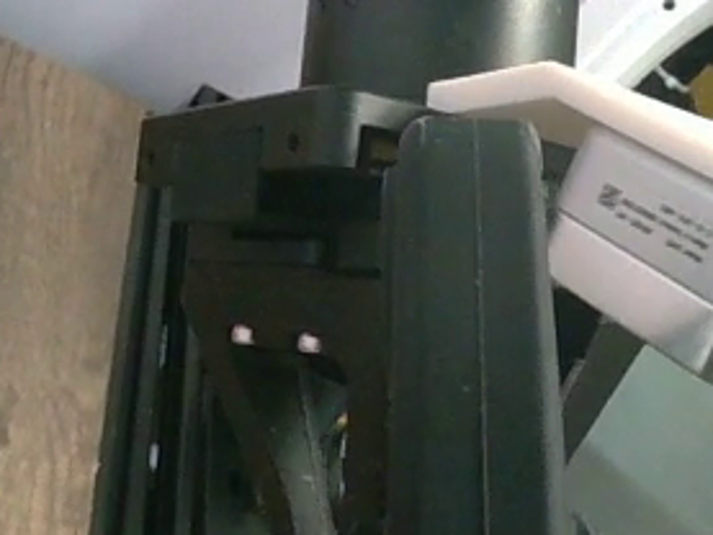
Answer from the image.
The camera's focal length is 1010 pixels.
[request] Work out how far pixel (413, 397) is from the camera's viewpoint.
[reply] 7.6 centimetres
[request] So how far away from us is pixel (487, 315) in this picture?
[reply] 7.8 centimetres
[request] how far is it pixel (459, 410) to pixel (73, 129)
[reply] 60.6 centimetres
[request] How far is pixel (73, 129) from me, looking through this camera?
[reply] 64.4 centimetres
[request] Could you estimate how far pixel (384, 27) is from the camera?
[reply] 18.9 centimetres
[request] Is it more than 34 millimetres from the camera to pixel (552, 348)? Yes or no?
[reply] yes
